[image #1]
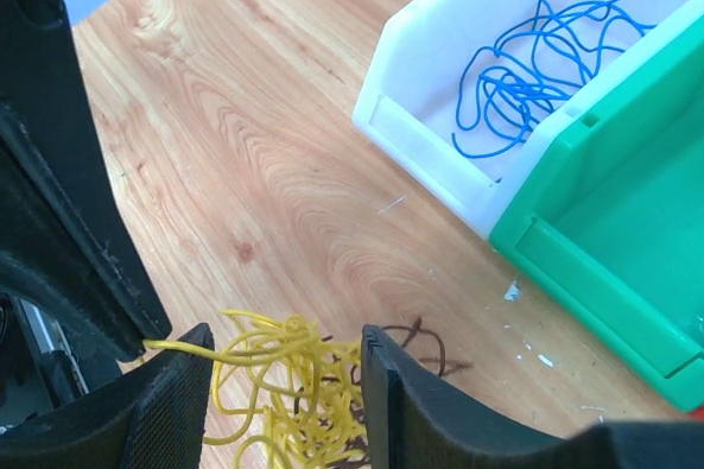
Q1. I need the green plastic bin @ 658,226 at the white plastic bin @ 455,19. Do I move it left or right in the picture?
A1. Left.

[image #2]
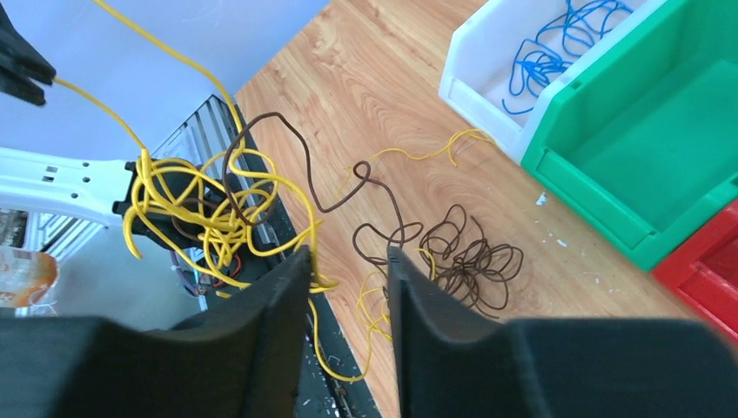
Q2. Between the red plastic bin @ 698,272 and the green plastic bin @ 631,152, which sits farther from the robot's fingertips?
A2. The green plastic bin.

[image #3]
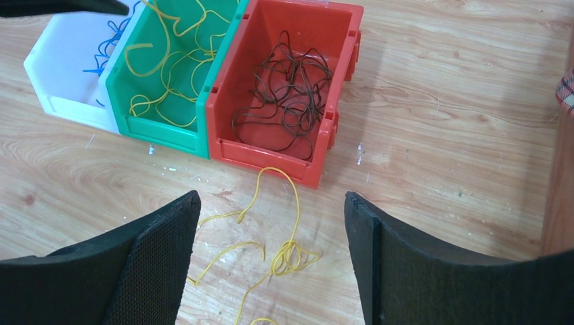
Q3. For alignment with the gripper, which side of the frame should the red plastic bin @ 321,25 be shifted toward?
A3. Left.

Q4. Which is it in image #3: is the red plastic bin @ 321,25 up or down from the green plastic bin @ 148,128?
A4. Up.

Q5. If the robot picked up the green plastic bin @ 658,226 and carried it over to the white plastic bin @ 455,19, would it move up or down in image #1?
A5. Up.

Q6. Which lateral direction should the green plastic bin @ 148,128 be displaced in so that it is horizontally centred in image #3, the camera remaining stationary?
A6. Right.

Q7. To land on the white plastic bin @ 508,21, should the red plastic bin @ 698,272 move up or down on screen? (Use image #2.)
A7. Up.

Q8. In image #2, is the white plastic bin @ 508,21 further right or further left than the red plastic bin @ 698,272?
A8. Left.

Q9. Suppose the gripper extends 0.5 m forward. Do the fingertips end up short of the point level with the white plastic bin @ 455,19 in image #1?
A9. Nope.

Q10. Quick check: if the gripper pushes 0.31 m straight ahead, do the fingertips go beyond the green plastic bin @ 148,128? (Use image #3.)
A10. Yep.

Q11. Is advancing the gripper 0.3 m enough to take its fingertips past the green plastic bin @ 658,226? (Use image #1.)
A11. Yep.

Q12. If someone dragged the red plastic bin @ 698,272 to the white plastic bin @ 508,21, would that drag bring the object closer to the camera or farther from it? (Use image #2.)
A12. Farther.

